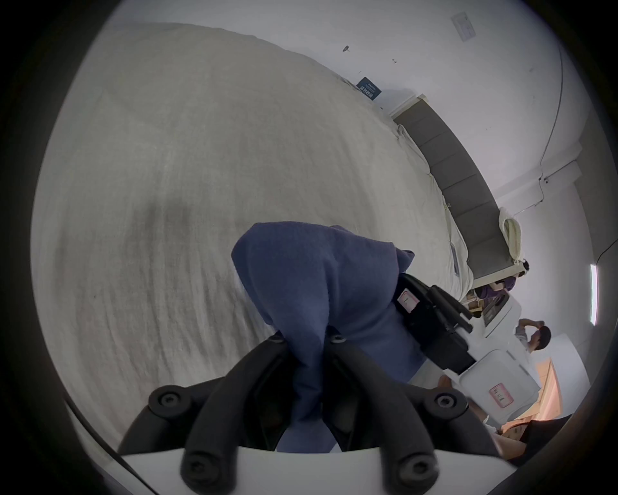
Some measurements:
camera distance: pixel (x=298, y=144) less than pixel (x=272, y=158)?

No

Of pixel (x=279, y=110) and pixel (x=166, y=160), which is a longer way from the camera?

Pixel (x=279, y=110) is more distant.

For this image, determine the depth of pixel (x=447, y=320).

Maybe 5.4 in.

